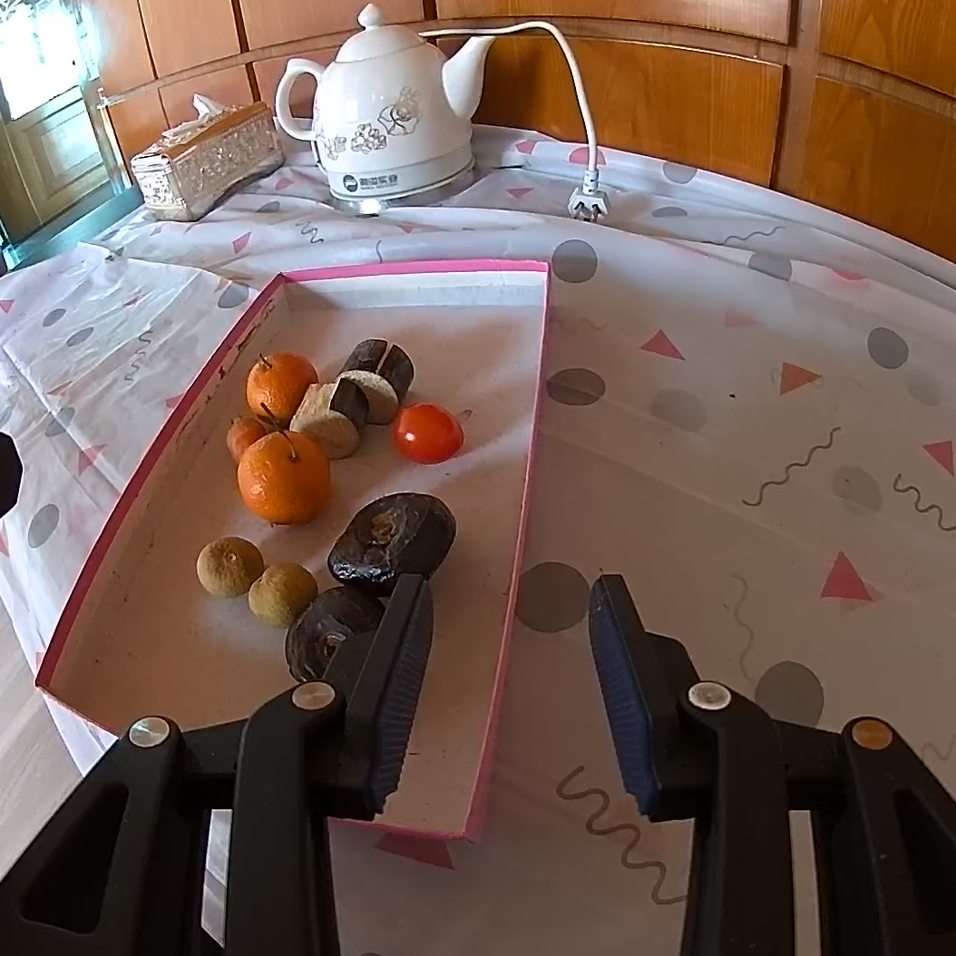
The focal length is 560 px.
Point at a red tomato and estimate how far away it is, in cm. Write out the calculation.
Location: (429, 432)
Opposite edges: (391, 434), (464, 434)
Size in the image = 464 - 391 = 73 px
True size ~ 3.3 cm
Distance from the camera = focal length * true size / size in the image = 560 * 3.3 / 73 = 25.3 cm
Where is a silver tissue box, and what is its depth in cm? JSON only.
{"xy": [205, 160], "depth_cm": 53.2}
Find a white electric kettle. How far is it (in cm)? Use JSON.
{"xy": [391, 112], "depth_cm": 41.2}
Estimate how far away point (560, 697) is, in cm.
18.5
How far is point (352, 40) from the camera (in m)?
0.403
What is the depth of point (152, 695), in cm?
18.1
